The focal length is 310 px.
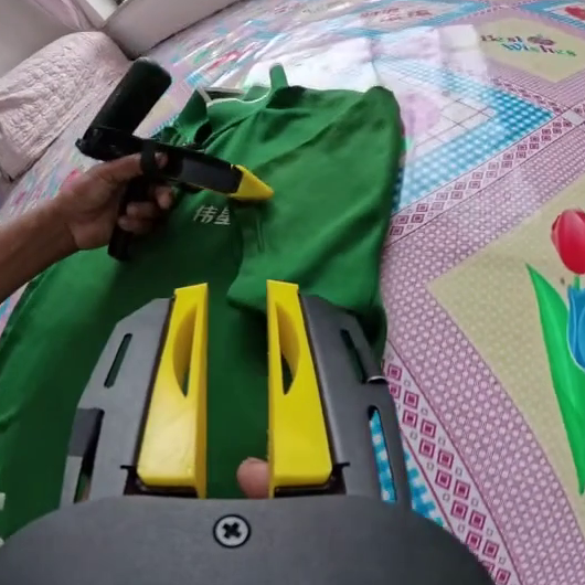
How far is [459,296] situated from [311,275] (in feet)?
0.335

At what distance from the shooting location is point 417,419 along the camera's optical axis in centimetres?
16.8

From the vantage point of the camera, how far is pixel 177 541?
4.0cm

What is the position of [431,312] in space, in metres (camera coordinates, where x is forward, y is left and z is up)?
(0.195, -0.091, -0.013)

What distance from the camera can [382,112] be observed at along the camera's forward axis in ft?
0.926

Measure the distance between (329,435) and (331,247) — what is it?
0.564ft

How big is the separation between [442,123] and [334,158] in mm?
117

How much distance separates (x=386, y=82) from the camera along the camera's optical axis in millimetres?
336

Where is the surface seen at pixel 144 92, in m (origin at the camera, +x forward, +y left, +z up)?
(0.239, 0.135, 0.194)

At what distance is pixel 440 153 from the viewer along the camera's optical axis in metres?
0.251

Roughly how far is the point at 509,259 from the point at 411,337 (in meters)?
0.088

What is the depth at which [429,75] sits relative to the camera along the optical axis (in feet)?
1.026

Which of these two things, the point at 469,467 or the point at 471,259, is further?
the point at 471,259

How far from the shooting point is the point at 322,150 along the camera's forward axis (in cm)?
29.3

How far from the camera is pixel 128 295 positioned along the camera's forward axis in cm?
31.1

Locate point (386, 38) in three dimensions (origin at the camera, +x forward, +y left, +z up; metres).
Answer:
(0.403, -0.172, 0.409)

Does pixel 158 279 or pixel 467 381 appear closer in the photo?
pixel 467 381

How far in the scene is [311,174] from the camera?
283 mm

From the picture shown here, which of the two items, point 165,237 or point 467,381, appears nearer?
point 467,381

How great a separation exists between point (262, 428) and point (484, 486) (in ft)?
0.457

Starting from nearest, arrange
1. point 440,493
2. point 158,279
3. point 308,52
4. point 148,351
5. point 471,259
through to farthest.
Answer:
1. point 148,351
2. point 440,493
3. point 471,259
4. point 158,279
5. point 308,52

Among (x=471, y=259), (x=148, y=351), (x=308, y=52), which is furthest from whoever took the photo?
(x=308, y=52)

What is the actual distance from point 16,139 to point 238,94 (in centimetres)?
188.0
